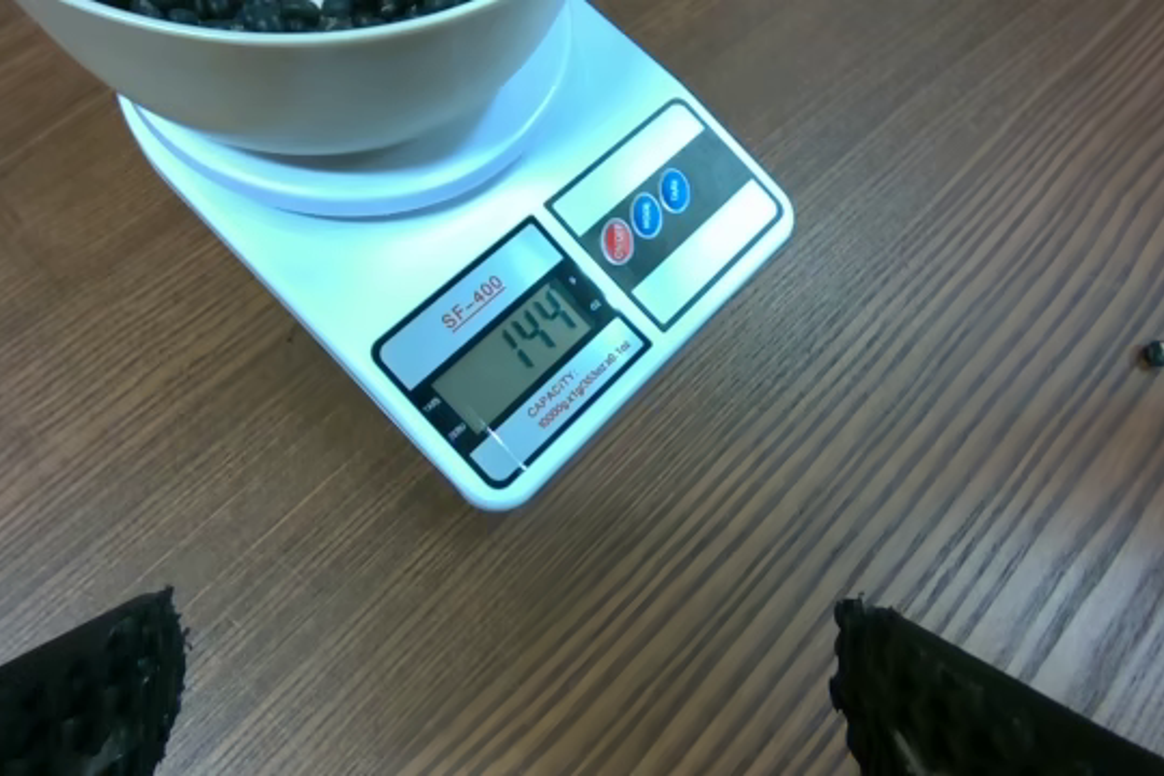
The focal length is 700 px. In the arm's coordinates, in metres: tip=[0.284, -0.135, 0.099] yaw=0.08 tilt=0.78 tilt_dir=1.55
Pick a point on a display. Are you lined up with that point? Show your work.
Display: at (524, 345)
Going straight down, the gripper lands at: (481, 627)
Gap right in the picture ≈ 0.009 m
Gap up in the picture ≈ 0.081 m
Picture right, in the arm's axes = (cos(yaw), sin(yaw)) = (cos(0.08), sin(0.08)) = (0.997, 0.080)
Picture up, in the arm's axes = (-sin(yaw), cos(yaw)) = (-0.080, 0.997)
Move = gap right × picture right + gap up × picture up = 0.009 × (0.997, 0.080) + 0.081 × (-0.080, 0.997) = (0.002, 0.081) m
New position = tip + move = (0.284, -0.135) + (0.002, 0.081) = (0.286, -0.054) m
Distance to move = √(0.002² + 0.081²) = 0.081 m
Lined up (within 0.02 m)? 0.081 ≥ 0.02, so no
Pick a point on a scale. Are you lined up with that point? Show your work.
Scale: at (505, 257)
Going straight down, the gripper lands at: (481, 627)
Gap right in the picture ≈ 0.003 m
Gap up in the picture ≈ 0.108 m
Picture right, in the arm's axes = (cos(yaw), sin(yaw)) = (cos(0.08), sin(0.08)) = (0.997, 0.080)
Picture up, in the arm's axes = (-sin(yaw), cos(yaw)) = (-0.080, 0.997)
Move = gap right × picture right + gap up × picture up = 0.003 × (0.997, 0.080) + 0.108 × (-0.080, 0.997) = (-0.006, 0.108) m
New position = tip + move = (0.284, -0.135) + (-0.006, 0.108) = (0.278, -0.027) m
Distance to move = √((-0.006)² + 0.108²) = 0.108 m
Lined up (within 0.02 m)? 0.108 ≥ 0.02, so no
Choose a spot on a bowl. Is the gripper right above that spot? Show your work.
Bowl: at (289, 93)
Going straight down, the gripper lands at: (481, 627)
Gap right in the picture ≈ -0.048 m
Gap up in the picture ≈ 0.106 m
Picture right, in the arm's axes = (cos(yaw), sin(yaw)) = (cos(0.08), sin(0.08)) = (0.997, 0.080)
Picture up, in the arm's axes = (-sin(yaw), cos(yaw)) = (-0.080, 0.997)
Move = gap right × picture right + gap up × picture up = -0.048 × (0.997, 0.080) + 0.106 × (-0.080, 0.997) = (-0.056, 0.102) m
New position = tip + move = (0.284, -0.135) + (-0.056, 0.102) = (0.228, -0.033) m
Distance to move = √((-0.056)² + 0.102²) = 0.116 m
Lined up (within 0.02 m)? 0.116 ≥ 0.02, so no
